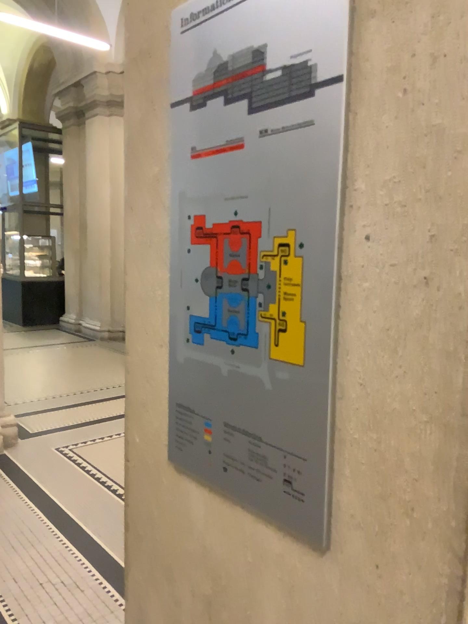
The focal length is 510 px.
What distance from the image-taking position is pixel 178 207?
1014mm

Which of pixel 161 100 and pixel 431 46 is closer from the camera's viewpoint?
pixel 431 46

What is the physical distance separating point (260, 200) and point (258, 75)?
20 centimetres

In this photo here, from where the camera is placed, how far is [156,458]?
1.15m

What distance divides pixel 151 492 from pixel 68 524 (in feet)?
7.08

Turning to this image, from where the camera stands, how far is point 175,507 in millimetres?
1102

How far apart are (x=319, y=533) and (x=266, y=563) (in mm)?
167

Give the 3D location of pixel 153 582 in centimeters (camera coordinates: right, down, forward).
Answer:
(-18, 64, 118)

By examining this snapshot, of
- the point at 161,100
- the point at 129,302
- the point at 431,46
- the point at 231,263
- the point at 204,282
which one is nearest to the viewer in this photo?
the point at 431,46

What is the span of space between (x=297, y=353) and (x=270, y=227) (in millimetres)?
207

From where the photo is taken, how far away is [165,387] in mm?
1089

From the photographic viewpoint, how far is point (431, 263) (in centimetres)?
63

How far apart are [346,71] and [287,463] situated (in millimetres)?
592

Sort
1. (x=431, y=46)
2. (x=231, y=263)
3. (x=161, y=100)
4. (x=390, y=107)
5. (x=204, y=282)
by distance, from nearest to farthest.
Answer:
1. (x=431, y=46)
2. (x=390, y=107)
3. (x=231, y=263)
4. (x=204, y=282)
5. (x=161, y=100)

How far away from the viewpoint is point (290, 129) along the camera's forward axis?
78cm

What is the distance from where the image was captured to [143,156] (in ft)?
3.68

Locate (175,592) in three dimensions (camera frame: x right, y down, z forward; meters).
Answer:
(-0.12, 0.62, 1.12)

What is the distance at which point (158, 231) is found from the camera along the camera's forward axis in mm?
1087

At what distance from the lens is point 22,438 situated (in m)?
4.31

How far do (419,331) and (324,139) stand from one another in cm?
30

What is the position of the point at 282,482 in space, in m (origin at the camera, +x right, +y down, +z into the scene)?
(0.08, 0.29, 0.83)

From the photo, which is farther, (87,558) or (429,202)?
(87,558)

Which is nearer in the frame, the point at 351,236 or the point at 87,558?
the point at 351,236
